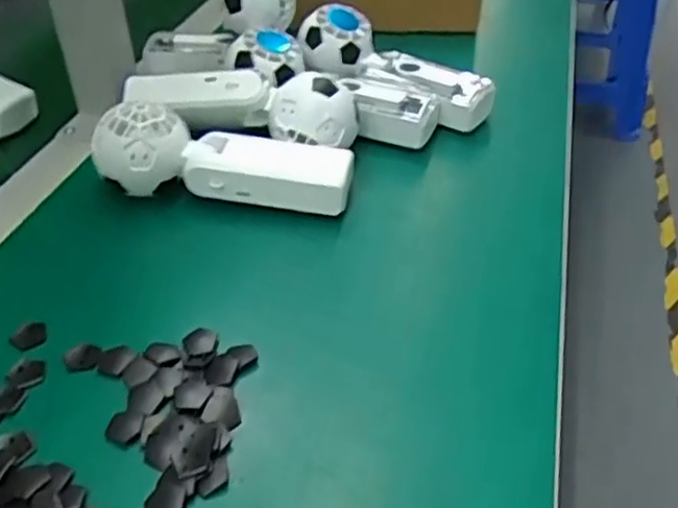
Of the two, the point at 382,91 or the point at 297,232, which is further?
the point at 382,91

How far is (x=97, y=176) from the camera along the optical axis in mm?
463

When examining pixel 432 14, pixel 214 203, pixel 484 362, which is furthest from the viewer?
pixel 432 14

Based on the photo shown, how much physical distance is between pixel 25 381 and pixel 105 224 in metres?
0.149

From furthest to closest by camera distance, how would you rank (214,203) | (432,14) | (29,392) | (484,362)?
(432,14) > (484,362) > (214,203) > (29,392)

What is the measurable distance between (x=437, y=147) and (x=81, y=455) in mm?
339

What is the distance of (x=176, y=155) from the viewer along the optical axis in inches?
18.09

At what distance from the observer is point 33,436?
33.2 centimetres

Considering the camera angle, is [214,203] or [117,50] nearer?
[214,203]

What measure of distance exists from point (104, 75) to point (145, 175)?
143 mm

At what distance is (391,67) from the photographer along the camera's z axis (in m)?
0.566

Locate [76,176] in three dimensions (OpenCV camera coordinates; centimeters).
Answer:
(-17.6, -5.2, 46.4)

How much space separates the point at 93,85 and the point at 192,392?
30.9 cm

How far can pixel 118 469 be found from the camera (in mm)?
320

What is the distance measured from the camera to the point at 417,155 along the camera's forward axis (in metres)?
0.523

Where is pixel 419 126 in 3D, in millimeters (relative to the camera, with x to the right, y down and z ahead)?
(60, -94, 511)

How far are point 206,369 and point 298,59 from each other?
0.278 m

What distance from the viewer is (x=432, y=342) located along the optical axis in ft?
1.695

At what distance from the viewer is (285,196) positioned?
452 mm

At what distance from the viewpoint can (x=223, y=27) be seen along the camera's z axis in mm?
584

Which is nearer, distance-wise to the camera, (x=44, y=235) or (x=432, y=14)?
(x=44, y=235)

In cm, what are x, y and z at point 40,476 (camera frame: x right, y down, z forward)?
(-13.5, 10.0, 31.1)

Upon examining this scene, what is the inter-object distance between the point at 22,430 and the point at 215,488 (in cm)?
10.1
